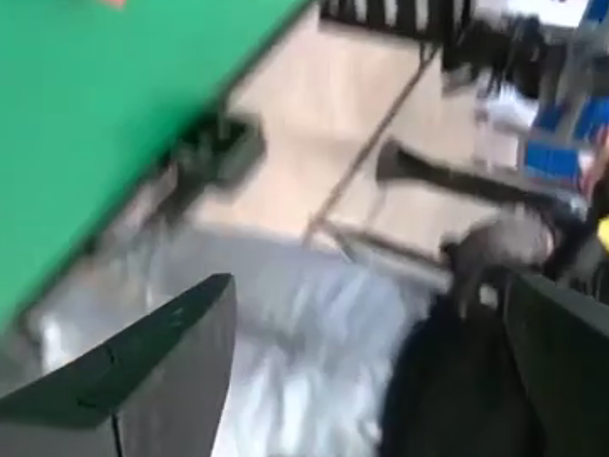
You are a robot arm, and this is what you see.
How much distance separates the camera from the spot at pixel (36,287) (m)? -> 0.288 m
How much distance separates the camera from the spot at pixel (144,91) (m)? -> 0.307 m
How much distance separates the camera from the spot at pixel (346,152) (m)? -> 2.463 m
How much distance separates the camera from the spot at pixel (210,166) (m)? -> 0.320 m
How much distance separates the camera from the spot at pixel (341,193) (m)? -> 2.531 m
How much distance separates the camera from the spot at pixel (518,307) (m)? -> 0.098 m
Checking: how far is the spot at pixel (350,85) from my camera right now (m)? -> 2.284 m
